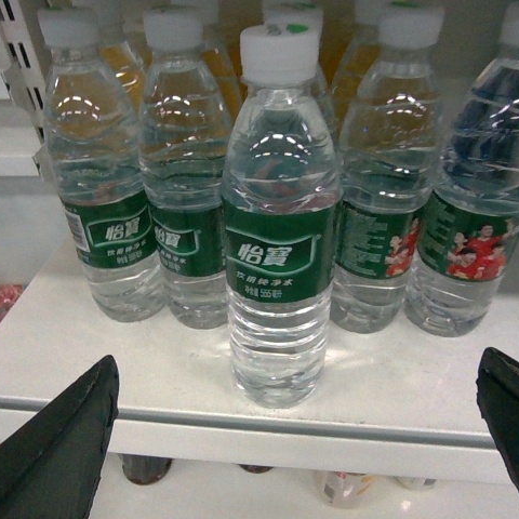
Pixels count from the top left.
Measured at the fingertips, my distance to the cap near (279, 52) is 5.0 inches.
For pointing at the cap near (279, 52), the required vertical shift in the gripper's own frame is up.
